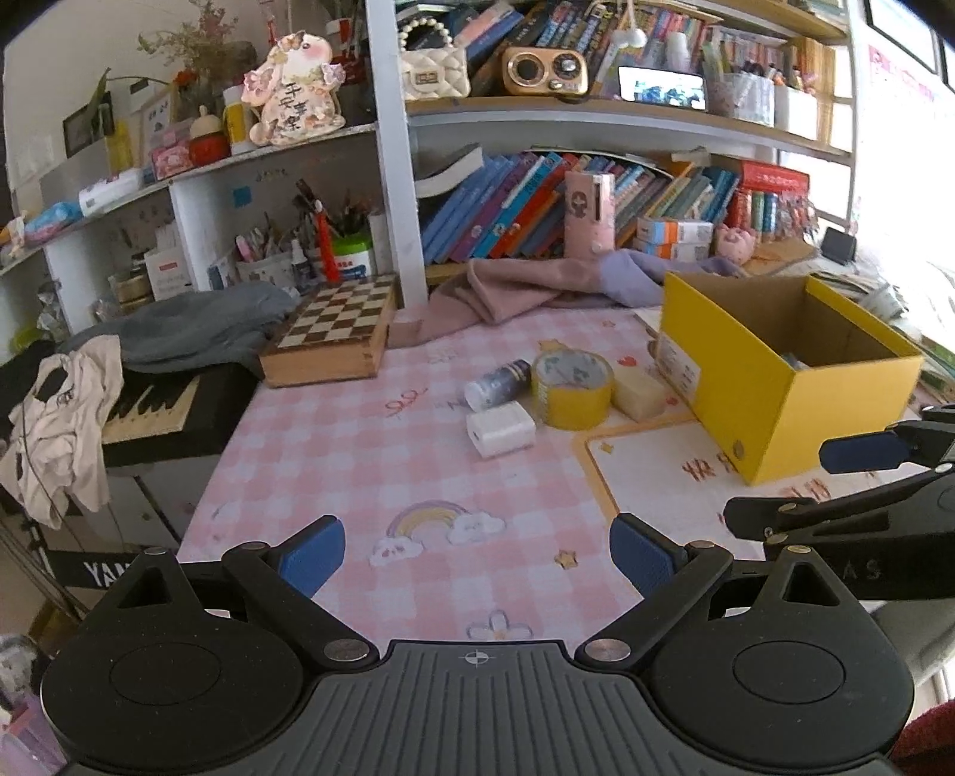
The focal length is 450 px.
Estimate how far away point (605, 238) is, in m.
0.69
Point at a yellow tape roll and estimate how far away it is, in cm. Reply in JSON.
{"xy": [572, 384], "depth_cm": 44.3}
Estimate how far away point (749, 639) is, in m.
0.06
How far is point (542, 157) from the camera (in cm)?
68.0
